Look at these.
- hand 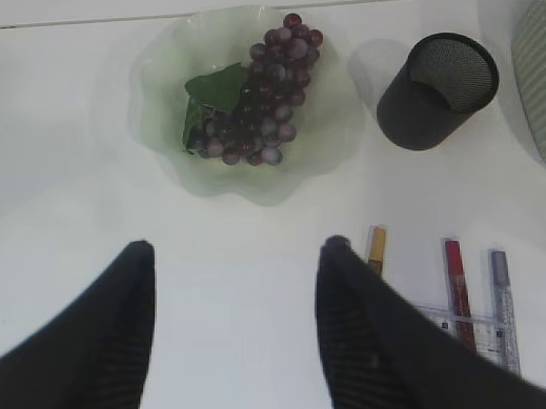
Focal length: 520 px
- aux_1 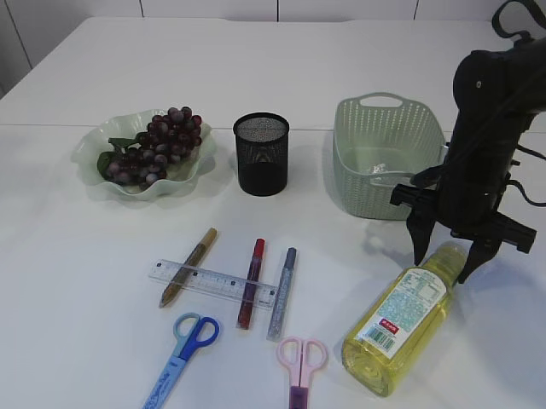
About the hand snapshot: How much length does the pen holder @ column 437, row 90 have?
around 0.125 meters
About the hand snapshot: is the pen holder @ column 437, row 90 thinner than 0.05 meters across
nope
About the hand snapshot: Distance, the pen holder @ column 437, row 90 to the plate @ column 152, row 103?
around 0.311 meters
